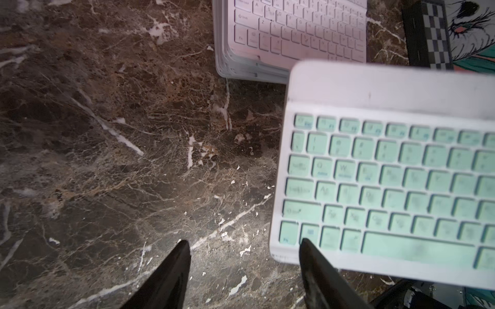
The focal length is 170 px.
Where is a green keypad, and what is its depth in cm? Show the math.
Position in the image: (387, 148)
Opposite edges: (376, 150), (397, 152)
Size in the image = √((397 − 376)² + (152 − 150)²) = 21 px
Physical size ≈ 1.5 cm
Distance = focal length × physical size ÷ size in the image = 170 × 1.5 ÷ 21 = 12.1 cm
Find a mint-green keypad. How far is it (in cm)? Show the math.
Position in the image: (363, 148)
Opposite edges: (353, 147), (373, 150)
Size in the image = √((373 − 353)² + (150 − 147)²) = 20 px
Physical size ≈ 1.5 cm
Distance = focal length × physical size ÷ size in the image = 170 × 1.5 ÷ 20 = 12.8 cm
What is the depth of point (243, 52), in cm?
20.5
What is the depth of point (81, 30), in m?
0.18
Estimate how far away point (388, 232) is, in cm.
13.3
